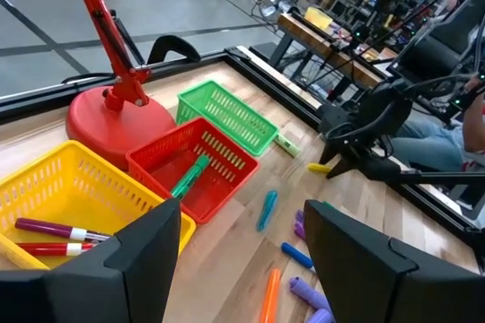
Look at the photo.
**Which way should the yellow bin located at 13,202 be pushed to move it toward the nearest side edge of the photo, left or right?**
left

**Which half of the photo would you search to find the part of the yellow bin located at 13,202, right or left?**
left

